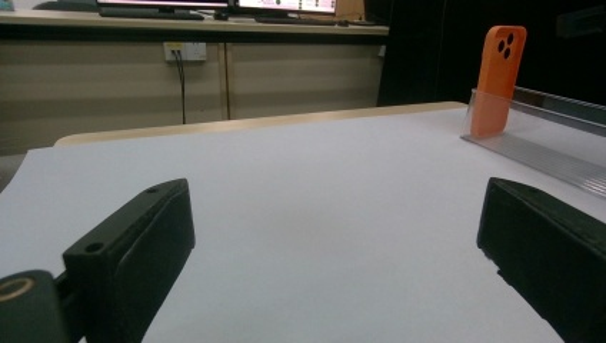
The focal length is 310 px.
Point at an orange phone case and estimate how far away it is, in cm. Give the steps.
Position in the image: (506, 37)
Edges: (482, 137), (508, 25)
Size in the image = √((508 - 482)² + (137 - 25)²) = 115 px
Real size ≈ 15.0 cm
Depth = focal length × real size / size in the image = 310 × 15.0 / 115 = 40.4 cm
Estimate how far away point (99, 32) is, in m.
1.165
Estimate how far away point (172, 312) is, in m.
0.184
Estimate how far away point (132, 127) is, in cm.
137.5
